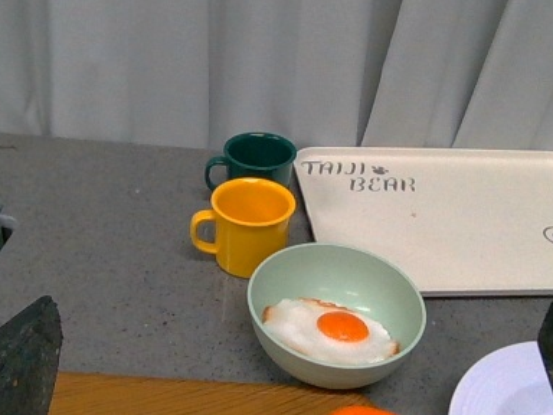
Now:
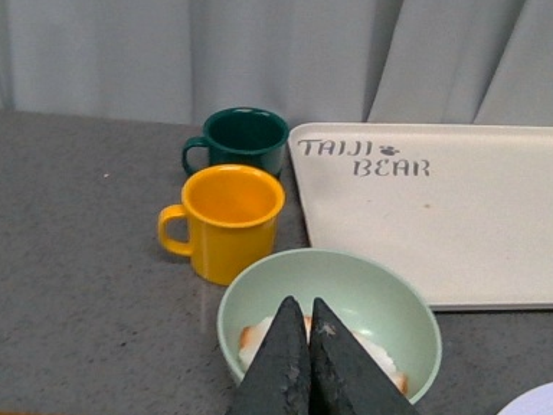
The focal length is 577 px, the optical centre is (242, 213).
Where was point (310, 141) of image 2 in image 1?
[311, 163]
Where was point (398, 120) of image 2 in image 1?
[387, 144]
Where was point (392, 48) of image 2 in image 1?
[381, 82]
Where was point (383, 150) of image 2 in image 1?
[375, 170]
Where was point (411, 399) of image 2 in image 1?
[398, 359]
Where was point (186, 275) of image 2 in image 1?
[213, 270]
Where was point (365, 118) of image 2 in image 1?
[358, 143]
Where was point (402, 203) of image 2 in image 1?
[392, 213]
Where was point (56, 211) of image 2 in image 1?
[98, 219]
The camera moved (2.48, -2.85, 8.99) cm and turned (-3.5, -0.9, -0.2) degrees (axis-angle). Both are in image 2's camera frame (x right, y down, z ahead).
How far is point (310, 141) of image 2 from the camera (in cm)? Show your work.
Same point in image 1: (311, 163)
Lens distortion: small
With the camera's turn undone = (311, 163) rotated by (3.5, 0.9, 0.2) degrees = (321, 127)
Parallax in y = 127 - 141 = -14 px
Pixels from centre = 127 - 213 = -86 px
Depth = (focal length · move down - pixels from centre · move ahead) / parallax = (577 · (-2.85) - (-86) · 8.99) / (-14) = (-1644.45 - (-773.14)) / (-14) = -871.31 / (-14) = 62.2 cm
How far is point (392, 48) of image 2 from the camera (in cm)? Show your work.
Same point in image 1: (381, 82)
Lens distortion: small
With the camera's turn undone = (381, 82) rotated by (3.5, 0.9, 0.2) degrees = (393, 44)
Parallax in y = 44 - 48 = -4 px, too small to triangulate
Estimated depth ≈ 57.7 cm
